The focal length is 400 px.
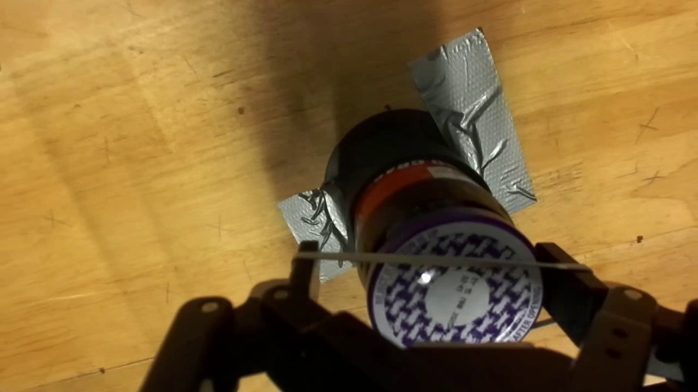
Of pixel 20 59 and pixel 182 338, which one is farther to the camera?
pixel 20 59

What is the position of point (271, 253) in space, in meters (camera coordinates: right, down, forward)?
(-0.058, 0.041, 0.291)

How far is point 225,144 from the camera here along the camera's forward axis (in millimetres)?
261

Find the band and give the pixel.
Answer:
(349, 256)

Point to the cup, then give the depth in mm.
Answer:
(441, 234), 149 mm

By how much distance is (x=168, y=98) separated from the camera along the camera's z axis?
0.25 m

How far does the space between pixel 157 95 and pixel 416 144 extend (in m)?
0.16

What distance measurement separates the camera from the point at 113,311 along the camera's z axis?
0.994ft

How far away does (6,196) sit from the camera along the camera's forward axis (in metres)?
0.27

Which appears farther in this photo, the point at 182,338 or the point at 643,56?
the point at 643,56

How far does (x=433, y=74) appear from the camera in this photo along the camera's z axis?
250 mm

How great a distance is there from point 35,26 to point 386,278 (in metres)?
0.25

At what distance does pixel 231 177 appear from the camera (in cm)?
26.9

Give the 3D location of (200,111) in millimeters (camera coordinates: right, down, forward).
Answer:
(-96, -54, 253)

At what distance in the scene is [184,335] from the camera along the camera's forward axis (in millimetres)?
97

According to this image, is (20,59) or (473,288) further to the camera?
(20,59)

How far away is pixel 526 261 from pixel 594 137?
0.541 feet

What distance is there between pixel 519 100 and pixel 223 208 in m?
0.21

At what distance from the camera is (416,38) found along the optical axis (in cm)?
24.3
